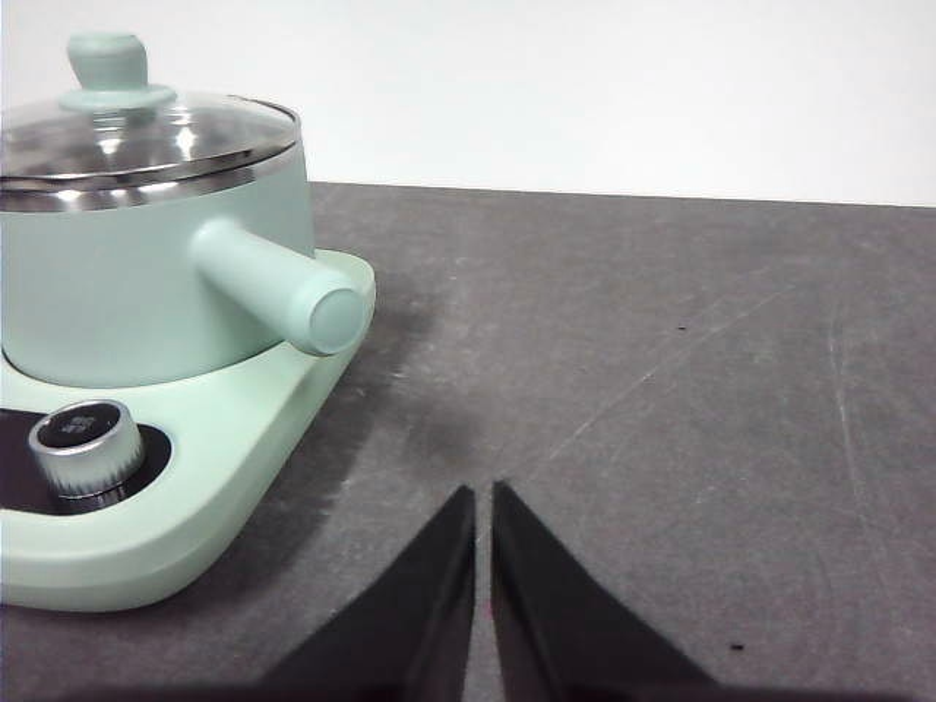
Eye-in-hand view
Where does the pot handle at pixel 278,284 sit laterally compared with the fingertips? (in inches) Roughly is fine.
Left by 3 inches

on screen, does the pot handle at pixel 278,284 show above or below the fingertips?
Above

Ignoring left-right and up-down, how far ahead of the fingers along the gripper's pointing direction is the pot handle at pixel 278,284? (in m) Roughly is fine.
About 0.12 meters

